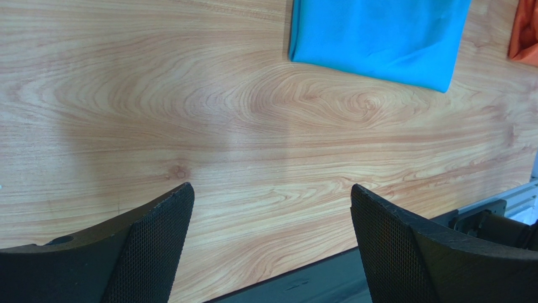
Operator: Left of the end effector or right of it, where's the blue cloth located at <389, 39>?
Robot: To reach the blue cloth located at <389, 39>, the hand has to go right.
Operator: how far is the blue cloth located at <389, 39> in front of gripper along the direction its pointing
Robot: The gripper's remaining advance to be level with the blue cloth located at <389, 39> is 168 millimeters.
